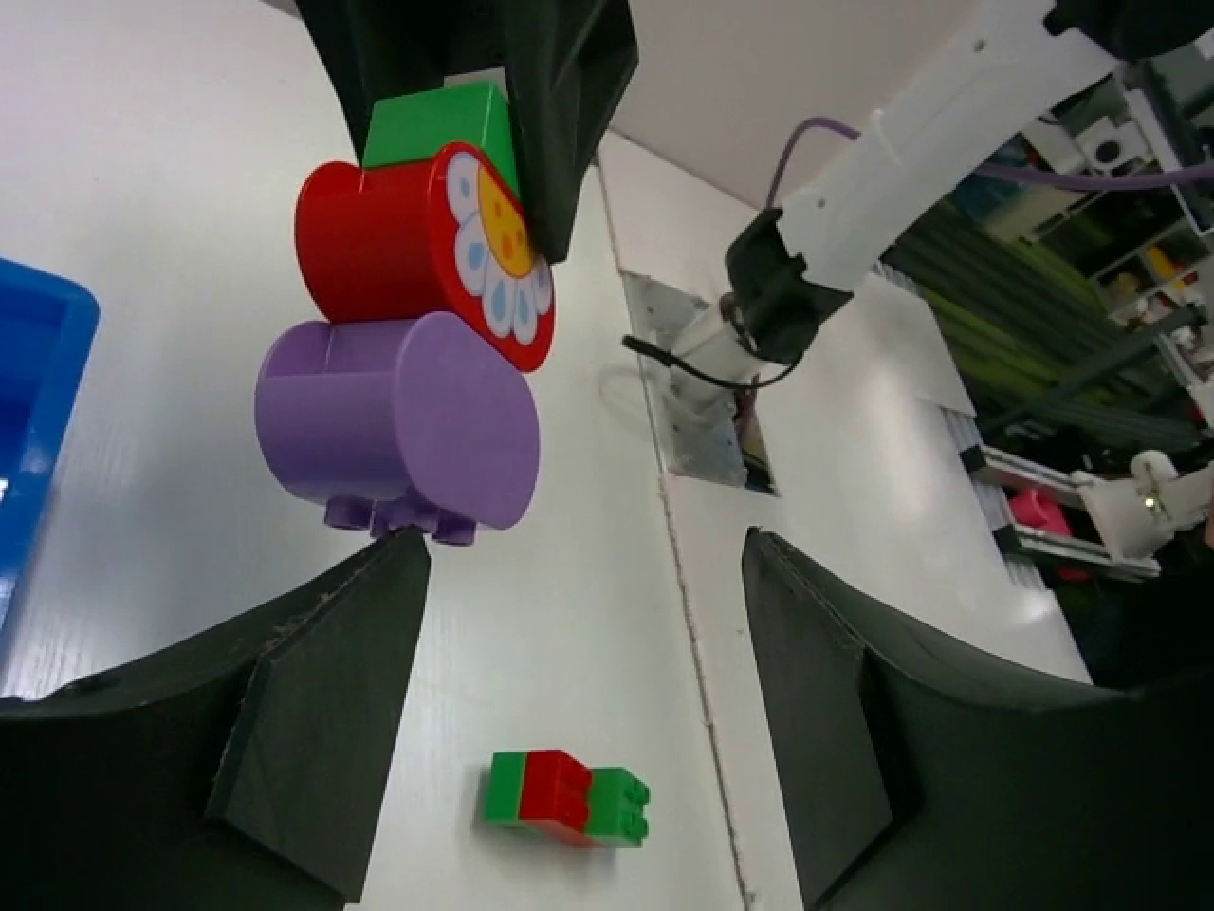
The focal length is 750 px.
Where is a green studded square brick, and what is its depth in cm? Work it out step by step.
Position in the image: (410, 124)
Opposite edges: (372, 115), (510, 139)
Span in pixels = sqrt((510 - 372)^2 + (139 - 115)^2) = 140 px
Actual span ≈ 3.3 cm
Depth = focal length * actual span / span in pixels = 750 * 3.3 / 140 = 17.7 cm
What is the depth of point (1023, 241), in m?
4.74
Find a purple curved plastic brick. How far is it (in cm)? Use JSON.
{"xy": [399, 422], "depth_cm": 13.3}
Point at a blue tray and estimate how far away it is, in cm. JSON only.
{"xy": [48, 314], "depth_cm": 28.4}
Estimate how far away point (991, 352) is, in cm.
351.3
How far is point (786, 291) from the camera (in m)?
0.51
